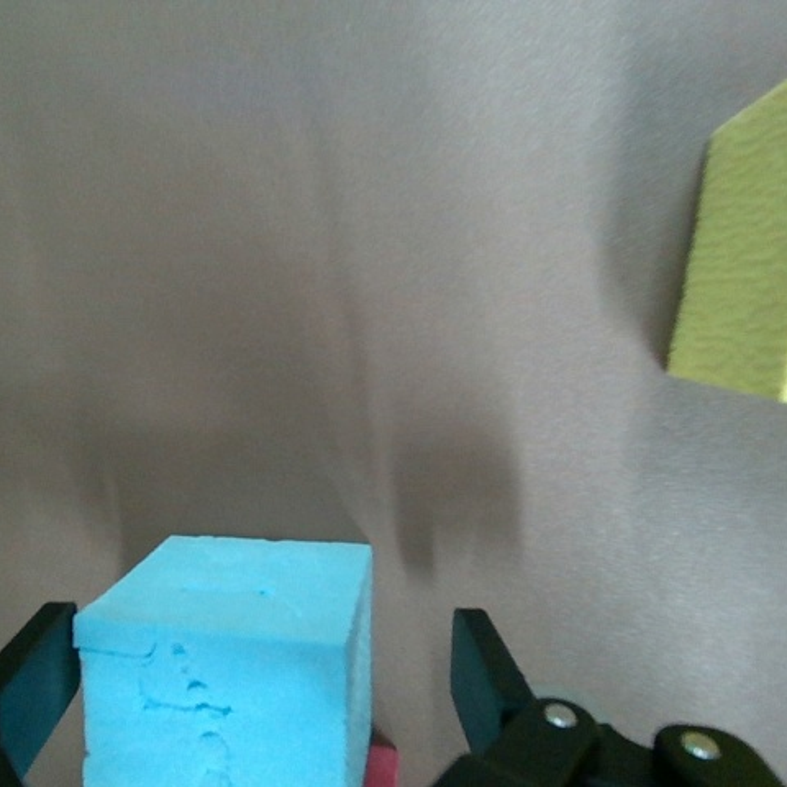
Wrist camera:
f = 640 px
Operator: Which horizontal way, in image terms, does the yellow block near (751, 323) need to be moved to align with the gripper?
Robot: left
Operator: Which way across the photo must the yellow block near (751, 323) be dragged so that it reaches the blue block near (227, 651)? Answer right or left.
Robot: left
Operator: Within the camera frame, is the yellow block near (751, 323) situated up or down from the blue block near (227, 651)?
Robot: up
